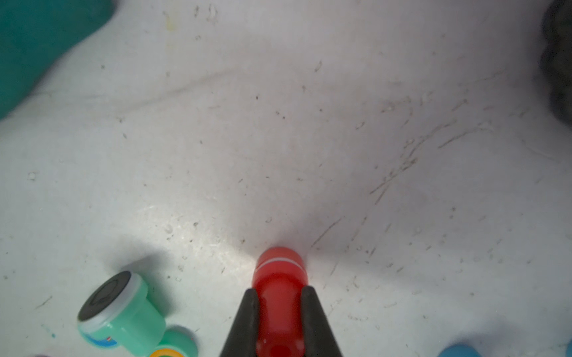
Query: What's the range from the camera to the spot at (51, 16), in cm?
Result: 7.4 centimeters
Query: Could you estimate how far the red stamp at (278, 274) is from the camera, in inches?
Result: 3.8 inches
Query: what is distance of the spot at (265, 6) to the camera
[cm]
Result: 8.8 centimeters
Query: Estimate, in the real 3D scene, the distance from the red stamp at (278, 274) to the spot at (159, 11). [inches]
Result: 4.4 inches
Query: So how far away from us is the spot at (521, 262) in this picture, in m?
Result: 0.118 meters
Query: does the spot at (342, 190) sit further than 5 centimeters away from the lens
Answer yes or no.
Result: yes
